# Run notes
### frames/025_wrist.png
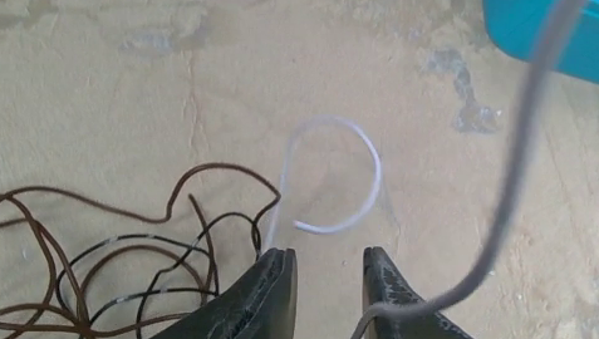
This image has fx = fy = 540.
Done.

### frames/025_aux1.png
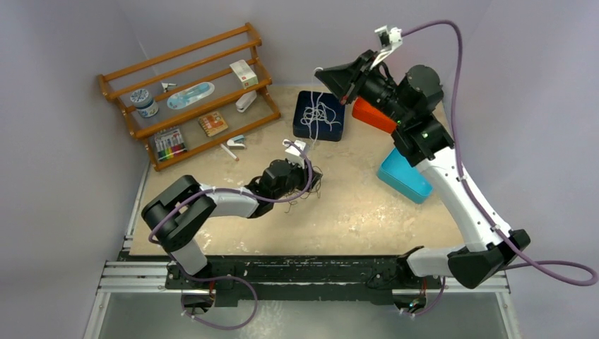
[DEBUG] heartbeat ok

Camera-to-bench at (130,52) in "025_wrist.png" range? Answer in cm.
The bench at (130,52) in "025_wrist.png" lies at roughly 24cm from the camera.

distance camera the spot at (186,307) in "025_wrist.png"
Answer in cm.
Seen from the camera, the spot at (186,307) in "025_wrist.png" lies at a depth of 21cm.

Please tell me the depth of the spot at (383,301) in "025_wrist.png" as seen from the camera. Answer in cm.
The spot at (383,301) in "025_wrist.png" is at a depth of 10cm.

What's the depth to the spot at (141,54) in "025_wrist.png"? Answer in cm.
The camera depth at the spot at (141,54) in "025_wrist.png" is 25cm.

